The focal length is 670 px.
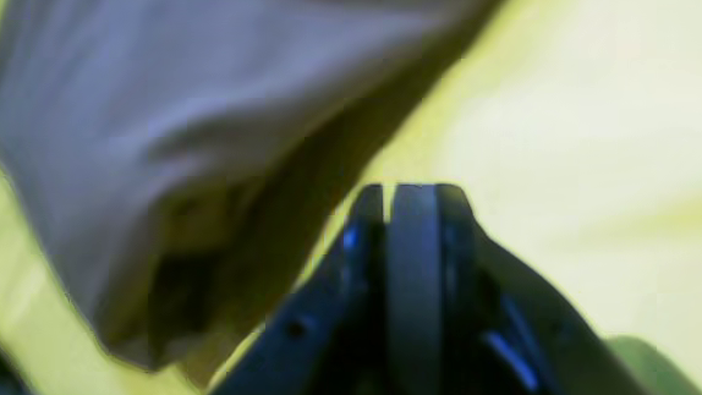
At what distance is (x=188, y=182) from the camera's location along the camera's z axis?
23.7 centimetres

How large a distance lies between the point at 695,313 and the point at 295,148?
5.65 inches

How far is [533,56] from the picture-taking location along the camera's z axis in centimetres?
20.4

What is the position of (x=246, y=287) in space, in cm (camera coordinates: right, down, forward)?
(-3.8, 3.4, 25.4)

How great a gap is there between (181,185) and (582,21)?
5.52 inches

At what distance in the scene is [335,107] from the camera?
0.766ft

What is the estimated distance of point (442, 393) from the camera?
90 mm

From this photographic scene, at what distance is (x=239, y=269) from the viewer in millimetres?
256

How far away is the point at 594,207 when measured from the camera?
18.2 centimetres

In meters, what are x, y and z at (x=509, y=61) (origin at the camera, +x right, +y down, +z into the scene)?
(0.050, -0.041, 0.208)

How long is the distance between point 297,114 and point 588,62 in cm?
9.6

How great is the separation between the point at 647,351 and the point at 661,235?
0.102 ft

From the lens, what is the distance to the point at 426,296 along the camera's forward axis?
91 millimetres

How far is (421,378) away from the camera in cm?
9.0

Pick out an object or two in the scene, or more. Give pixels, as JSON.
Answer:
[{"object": "T-shirt", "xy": [226, 33]}]
